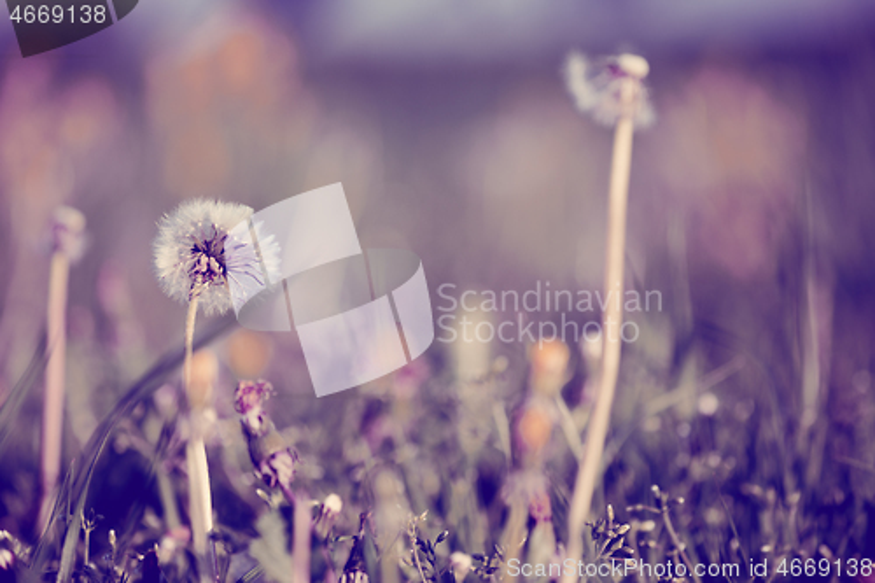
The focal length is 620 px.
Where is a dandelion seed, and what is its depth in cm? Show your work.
Location: (214, 256)
Edges: (156, 240), (279, 272)
Apparent size = √((279 − 156)² + (272 − 240)²) = 127 px
Actual size ≈ 4.5 cm
Depth = focal length × actual size ÷ apparent size = 620 × 4.5 ÷ 127 = 22.0 cm
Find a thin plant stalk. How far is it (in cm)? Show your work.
Location: (609, 328)
Edges: (571, 580), (634, 79)
Apparent size = √((634 − 571)² + (580 − 79)²) = 505 px
Actual size ≈ 18.9 cm
Depth = focal length × actual size ÷ apparent size = 620 × 18.9 ÷ 505 = 23.2 cm
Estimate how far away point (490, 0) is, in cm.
30.3
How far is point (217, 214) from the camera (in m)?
0.222
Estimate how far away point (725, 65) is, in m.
0.325
